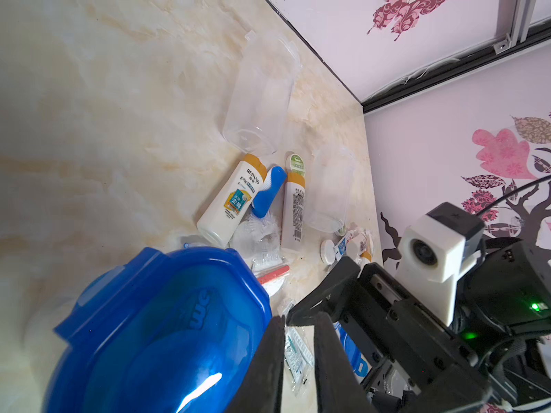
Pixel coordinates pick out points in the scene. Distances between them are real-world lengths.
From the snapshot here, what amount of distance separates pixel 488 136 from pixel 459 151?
0.251 feet

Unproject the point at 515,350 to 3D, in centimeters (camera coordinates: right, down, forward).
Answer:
(21.4, 12.1, 19.0)

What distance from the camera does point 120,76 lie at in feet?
0.744

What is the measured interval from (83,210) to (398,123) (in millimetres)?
865

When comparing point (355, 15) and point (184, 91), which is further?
point (355, 15)

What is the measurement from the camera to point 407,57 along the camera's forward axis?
64.7 cm

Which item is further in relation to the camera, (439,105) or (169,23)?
(439,105)

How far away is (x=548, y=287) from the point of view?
0.157 m

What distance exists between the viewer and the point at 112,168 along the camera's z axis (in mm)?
213

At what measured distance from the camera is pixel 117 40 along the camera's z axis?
229 millimetres

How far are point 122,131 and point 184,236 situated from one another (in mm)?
107

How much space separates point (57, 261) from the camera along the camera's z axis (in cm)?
18.2

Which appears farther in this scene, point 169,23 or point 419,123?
point 419,123

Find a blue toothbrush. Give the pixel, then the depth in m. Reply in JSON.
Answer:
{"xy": [268, 190], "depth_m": 0.341}

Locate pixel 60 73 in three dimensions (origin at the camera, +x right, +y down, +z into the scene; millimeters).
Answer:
(-168, -99, 196)

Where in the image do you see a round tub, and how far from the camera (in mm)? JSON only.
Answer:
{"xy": [295, 165], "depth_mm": 408}

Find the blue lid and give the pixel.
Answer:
(164,322)

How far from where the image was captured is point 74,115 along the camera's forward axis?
19.9 cm

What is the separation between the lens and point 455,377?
0.143 metres

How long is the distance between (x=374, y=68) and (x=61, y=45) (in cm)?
73.8
